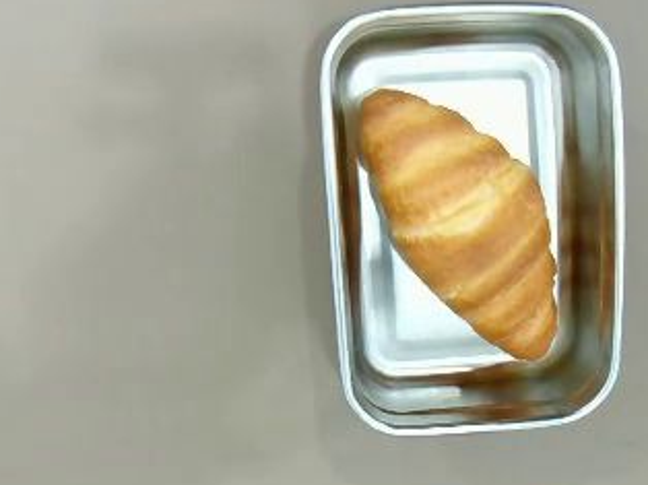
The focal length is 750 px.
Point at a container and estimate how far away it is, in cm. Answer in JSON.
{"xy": [529, 71], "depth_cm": 33.4}
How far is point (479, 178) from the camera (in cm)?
30.8
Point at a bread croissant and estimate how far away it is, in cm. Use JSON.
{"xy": [465, 205], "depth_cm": 30.8}
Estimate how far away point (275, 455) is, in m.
0.396
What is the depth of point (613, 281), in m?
0.337
